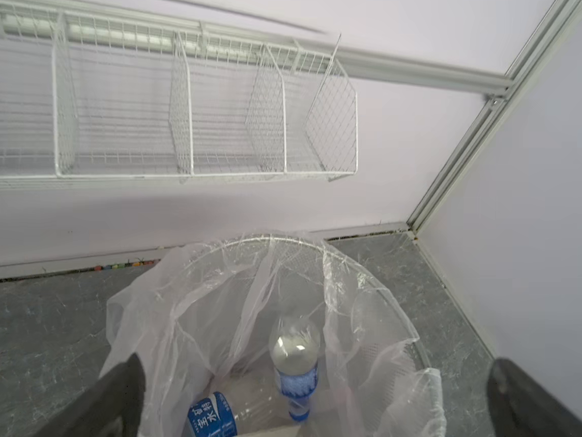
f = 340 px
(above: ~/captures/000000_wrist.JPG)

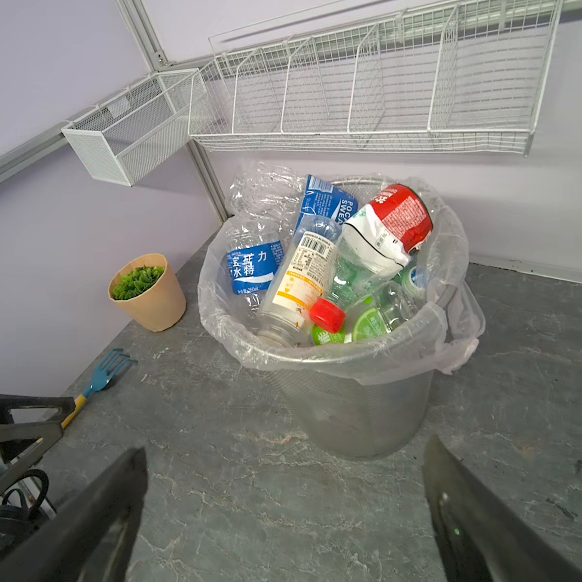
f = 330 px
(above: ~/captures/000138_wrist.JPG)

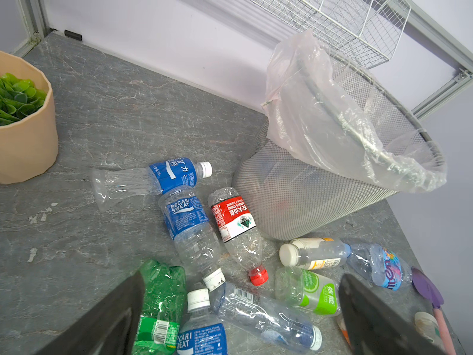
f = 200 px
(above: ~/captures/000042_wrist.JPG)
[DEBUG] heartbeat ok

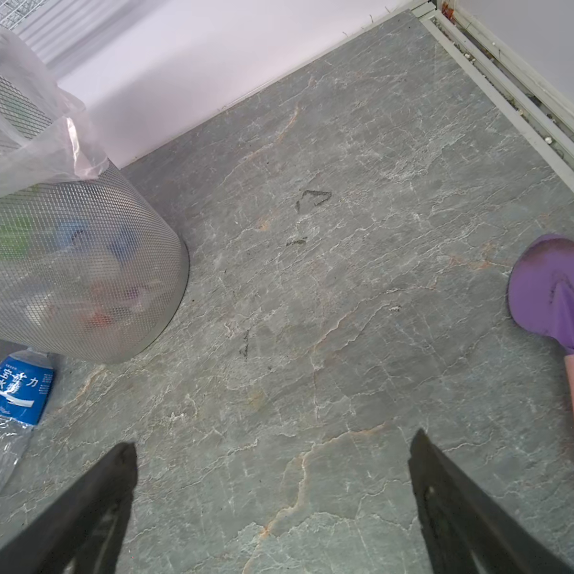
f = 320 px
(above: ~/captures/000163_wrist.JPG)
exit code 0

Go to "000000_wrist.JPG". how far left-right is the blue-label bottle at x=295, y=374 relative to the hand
1.0 centimetres left
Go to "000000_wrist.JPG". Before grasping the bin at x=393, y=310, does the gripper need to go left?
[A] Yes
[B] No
B
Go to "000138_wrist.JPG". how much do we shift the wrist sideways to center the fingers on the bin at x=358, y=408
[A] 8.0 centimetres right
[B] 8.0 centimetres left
A
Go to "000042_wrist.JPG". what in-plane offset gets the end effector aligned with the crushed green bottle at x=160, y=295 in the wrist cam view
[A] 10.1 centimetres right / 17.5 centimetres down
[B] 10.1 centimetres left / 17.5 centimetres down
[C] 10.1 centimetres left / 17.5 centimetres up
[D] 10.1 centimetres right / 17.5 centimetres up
B
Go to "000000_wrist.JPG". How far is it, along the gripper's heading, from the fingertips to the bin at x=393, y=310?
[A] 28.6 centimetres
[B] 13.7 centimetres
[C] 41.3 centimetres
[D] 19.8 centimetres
D
